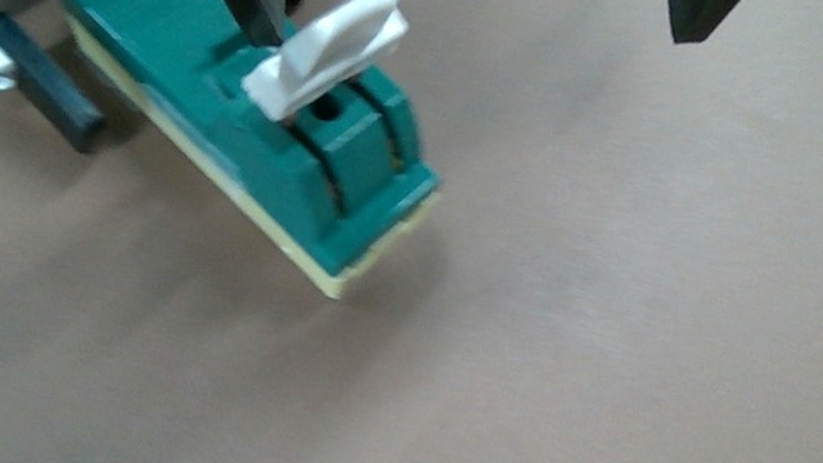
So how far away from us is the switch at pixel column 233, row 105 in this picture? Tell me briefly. Its depth is about 165 millimetres.
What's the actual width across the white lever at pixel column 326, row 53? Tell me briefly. I'd say 16 millimetres.
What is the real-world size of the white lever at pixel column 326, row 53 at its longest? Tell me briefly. Around 44 millimetres long.
